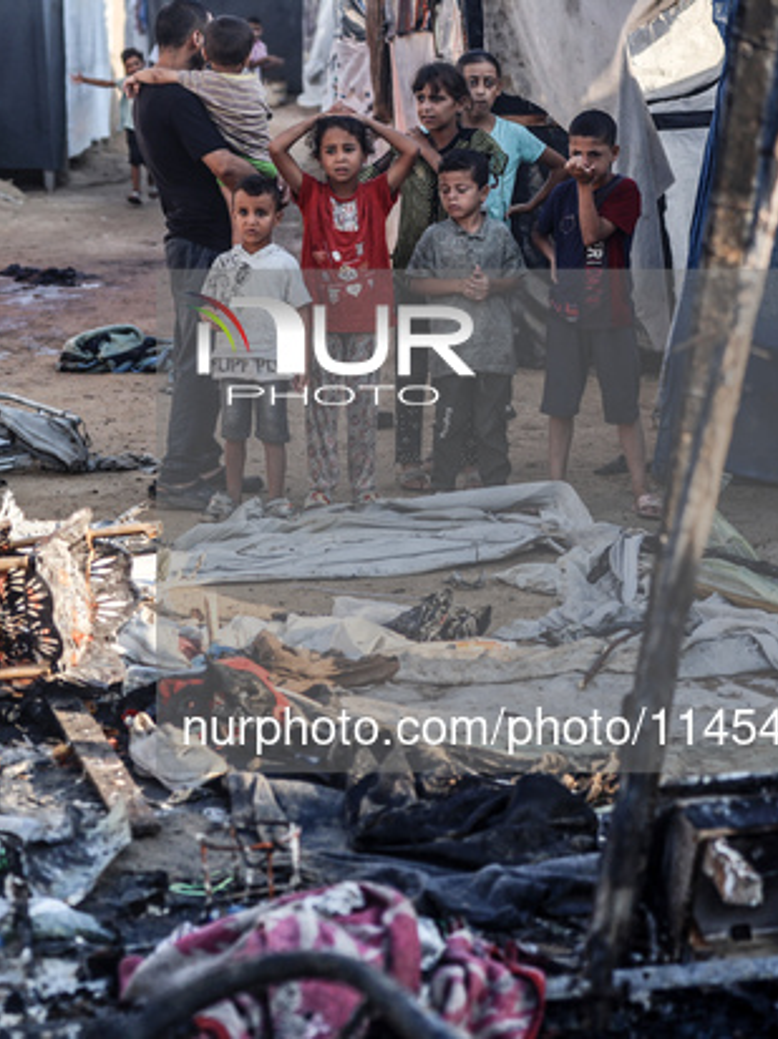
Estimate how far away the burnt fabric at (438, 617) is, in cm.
514.8
